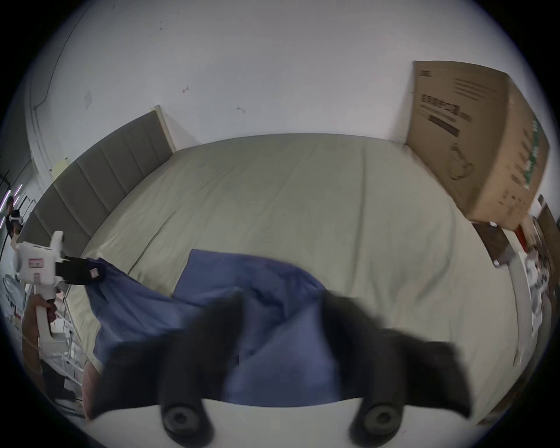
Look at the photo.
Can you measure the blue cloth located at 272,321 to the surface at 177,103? Around 121.1cm.
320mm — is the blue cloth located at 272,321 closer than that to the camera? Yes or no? yes
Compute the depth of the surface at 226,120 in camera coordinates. Around 80.7cm.
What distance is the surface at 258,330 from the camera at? 19.1cm or so.
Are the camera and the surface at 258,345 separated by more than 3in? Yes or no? yes
